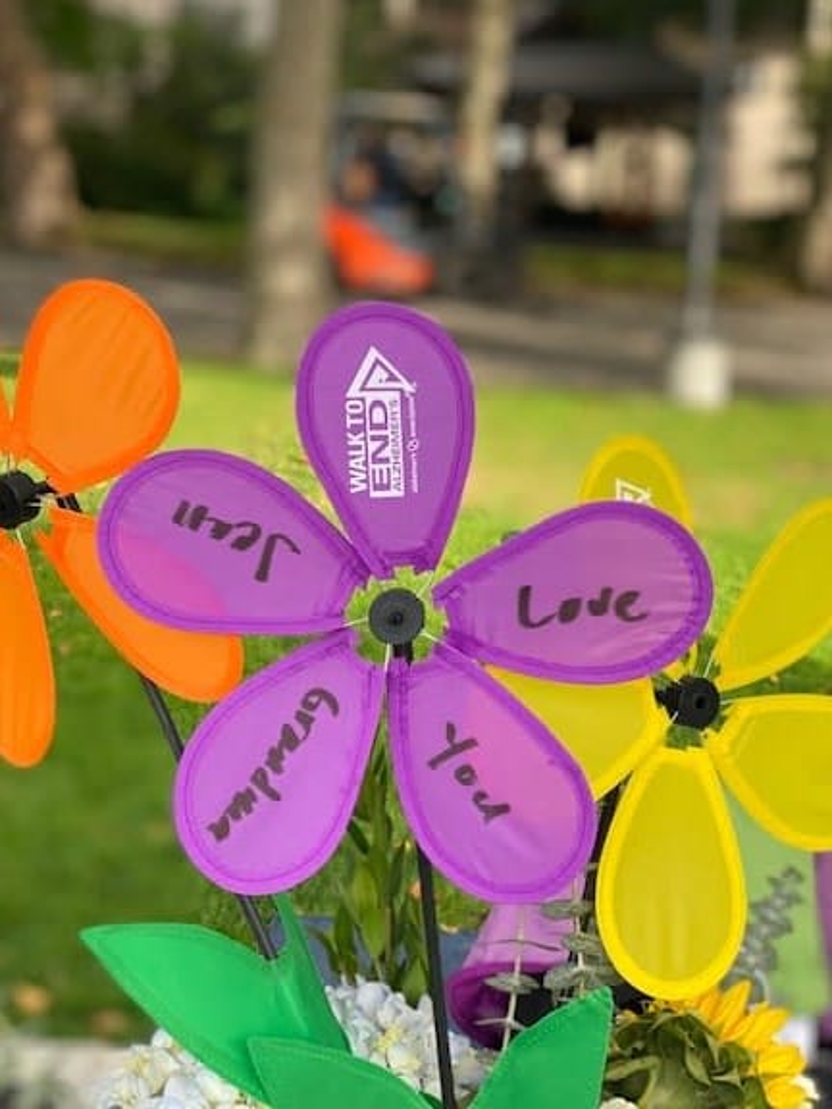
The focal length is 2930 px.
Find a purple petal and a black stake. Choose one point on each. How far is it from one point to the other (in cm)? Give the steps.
Purple petal: pixel (584, 595), depth ≈ 143.1 cm
Black stake: pixel (176, 751), depth ≈ 151.8 cm
Offset in the image plane ≈ 22.2 cm
Depth offset = 151.8 − 143.1 = 8.7 cm
Total distance = √(offset in the image plane² + depth offset²) = √(22.2² + 8.7²) = 23.8 cm
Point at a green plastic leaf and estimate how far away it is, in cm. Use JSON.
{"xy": [220, 990], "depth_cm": 150.1}
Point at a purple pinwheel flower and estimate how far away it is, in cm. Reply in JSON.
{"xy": [440, 697], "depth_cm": 144.4}
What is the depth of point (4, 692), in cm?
151.6
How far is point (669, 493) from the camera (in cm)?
161.9
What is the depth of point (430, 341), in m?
1.429
